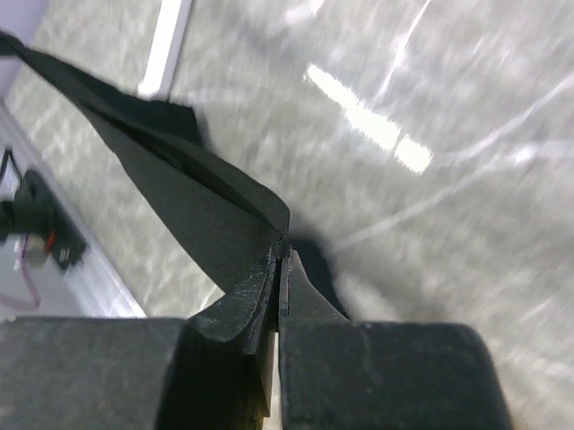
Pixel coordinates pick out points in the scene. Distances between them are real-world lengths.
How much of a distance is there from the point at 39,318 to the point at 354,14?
16.17 inches

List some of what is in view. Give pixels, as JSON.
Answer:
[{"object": "cloth", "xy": [179, 206]}]

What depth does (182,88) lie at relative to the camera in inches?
18.53

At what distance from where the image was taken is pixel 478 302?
0.312 m

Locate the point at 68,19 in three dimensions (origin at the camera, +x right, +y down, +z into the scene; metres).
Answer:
(-0.378, -0.326, 0.585)

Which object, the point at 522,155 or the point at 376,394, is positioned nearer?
the point at 376,394

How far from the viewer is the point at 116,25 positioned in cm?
53.3

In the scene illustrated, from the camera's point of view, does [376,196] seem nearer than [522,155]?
No

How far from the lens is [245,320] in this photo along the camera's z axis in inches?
2.97

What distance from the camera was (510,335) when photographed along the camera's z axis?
0.301 m

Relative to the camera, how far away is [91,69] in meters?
0.556

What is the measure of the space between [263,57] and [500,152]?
277mm

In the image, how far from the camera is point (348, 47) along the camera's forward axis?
37.1 cm

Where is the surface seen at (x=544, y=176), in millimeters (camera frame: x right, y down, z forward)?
(211, -31, 293)

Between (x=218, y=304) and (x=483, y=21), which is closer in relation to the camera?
(x=218, y=304)

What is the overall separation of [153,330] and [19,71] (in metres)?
0.838

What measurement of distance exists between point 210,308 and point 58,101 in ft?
2.197

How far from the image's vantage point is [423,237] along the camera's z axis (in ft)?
1.096
